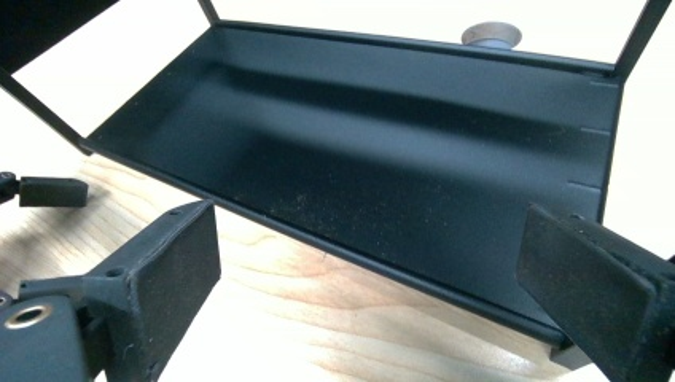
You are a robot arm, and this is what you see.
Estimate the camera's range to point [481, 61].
24.5 cm.

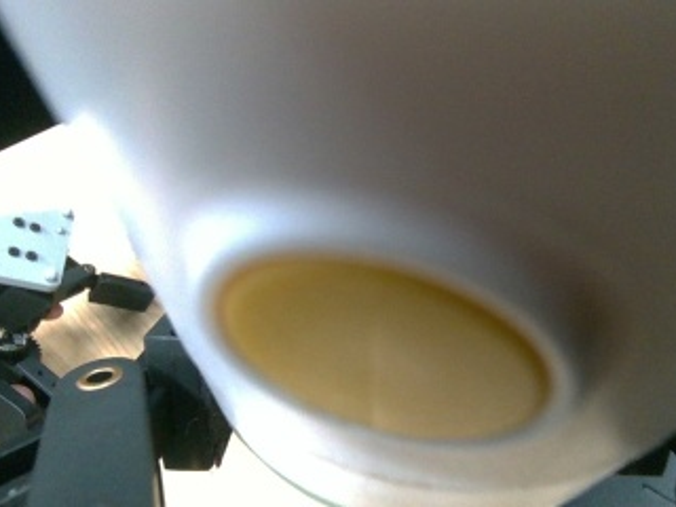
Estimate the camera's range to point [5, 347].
22.9 cm.

